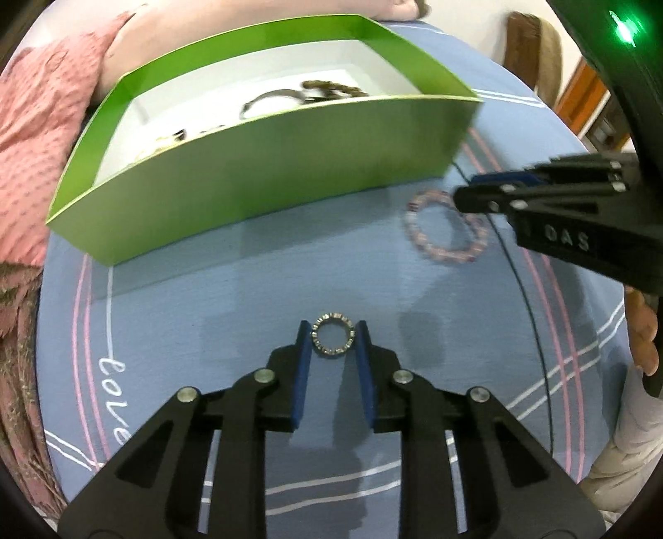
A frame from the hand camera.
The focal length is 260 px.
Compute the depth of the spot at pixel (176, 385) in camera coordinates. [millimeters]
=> About 115 millimeters
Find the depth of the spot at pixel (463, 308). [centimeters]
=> About 13.4 centimeters
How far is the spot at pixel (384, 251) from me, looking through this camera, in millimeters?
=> About 148 millimeters
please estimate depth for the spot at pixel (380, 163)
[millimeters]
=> About 143 millimeters
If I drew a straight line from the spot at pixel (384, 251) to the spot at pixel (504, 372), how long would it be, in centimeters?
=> About 10.8 centimeters
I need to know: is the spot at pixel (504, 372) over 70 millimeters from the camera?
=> Yes
